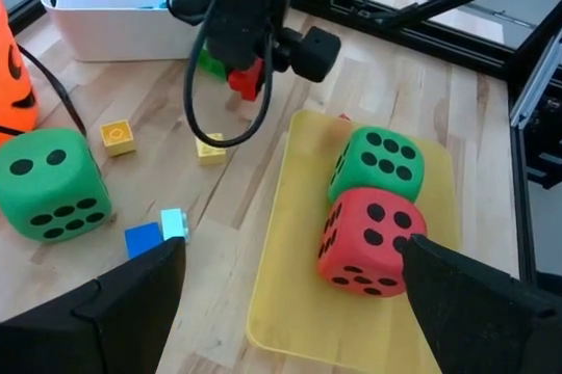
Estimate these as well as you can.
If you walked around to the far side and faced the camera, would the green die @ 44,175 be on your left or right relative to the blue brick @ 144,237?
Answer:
right
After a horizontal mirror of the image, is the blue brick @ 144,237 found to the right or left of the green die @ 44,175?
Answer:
left
